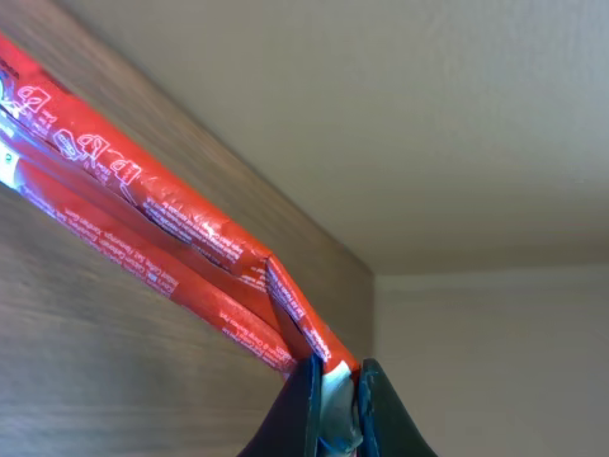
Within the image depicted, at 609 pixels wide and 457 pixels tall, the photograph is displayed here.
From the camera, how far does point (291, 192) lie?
0.465 m

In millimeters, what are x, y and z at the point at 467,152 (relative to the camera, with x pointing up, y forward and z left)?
(70, 370, -152)

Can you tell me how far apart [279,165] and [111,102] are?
17.2 centimetres

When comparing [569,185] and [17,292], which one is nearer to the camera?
[17,292]

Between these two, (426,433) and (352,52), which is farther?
(426,433)

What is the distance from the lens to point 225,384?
0.350 metres

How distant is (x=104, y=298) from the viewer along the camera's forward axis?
0.847 ft

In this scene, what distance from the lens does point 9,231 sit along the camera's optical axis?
0.215 metres

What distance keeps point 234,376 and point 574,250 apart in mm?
516

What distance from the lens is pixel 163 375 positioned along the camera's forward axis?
292 millimetres

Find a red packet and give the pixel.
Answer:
[130,221]

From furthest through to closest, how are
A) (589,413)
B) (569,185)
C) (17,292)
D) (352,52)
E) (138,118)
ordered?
(589,413) > (569,185) > (138,118) > (352,52) > (17,292)

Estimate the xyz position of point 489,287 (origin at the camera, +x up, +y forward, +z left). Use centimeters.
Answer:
(-10.1, 68.0, -31.7)

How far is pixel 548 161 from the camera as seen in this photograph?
371mm

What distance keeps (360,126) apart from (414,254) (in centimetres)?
33.9

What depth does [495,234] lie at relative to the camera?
1.770 feet

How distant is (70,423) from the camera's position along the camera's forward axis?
0.231 m

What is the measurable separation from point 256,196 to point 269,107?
0.112 meters
